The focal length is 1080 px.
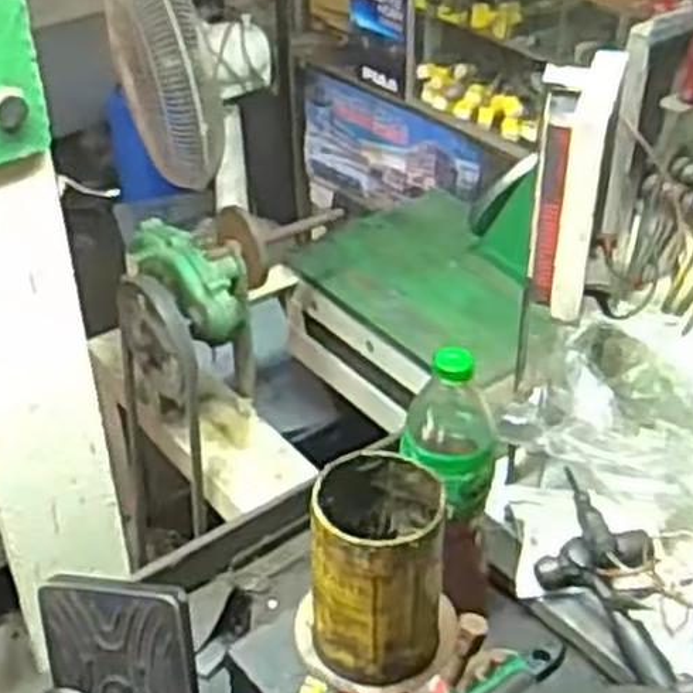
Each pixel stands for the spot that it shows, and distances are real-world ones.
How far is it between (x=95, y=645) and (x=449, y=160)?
127.4cm

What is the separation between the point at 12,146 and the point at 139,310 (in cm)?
38.7

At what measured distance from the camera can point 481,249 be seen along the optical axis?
1557 millimetres

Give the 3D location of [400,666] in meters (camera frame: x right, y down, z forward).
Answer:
(0.032, 0.186, 0.625)

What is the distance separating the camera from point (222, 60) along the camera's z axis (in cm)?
195.5

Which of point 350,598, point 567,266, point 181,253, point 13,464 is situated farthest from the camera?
point 181,253

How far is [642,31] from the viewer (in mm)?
908

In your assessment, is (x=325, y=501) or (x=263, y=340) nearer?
(x=325, y=501)

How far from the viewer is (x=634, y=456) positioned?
3.104ft

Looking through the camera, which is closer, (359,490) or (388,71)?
(359,490)

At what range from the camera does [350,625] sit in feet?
1.997

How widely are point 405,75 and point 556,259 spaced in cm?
108.8

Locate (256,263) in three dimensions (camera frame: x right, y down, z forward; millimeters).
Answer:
(-105, -97, 1266)

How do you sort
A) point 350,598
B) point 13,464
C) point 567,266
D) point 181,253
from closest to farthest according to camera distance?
point 350,598
point 567,266
point 13,464
point 181,253

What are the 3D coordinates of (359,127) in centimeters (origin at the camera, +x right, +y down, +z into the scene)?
(2.5, -40.5, 200.1)

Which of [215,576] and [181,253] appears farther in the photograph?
[181,253]

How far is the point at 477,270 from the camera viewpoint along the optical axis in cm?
153.8

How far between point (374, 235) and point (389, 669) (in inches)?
42.26

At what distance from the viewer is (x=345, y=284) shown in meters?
1.530

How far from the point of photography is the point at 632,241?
1.025m

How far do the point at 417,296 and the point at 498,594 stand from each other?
60.7 cm

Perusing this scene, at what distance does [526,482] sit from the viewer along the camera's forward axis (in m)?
1.069

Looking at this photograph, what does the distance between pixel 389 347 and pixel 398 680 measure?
849 millimetres
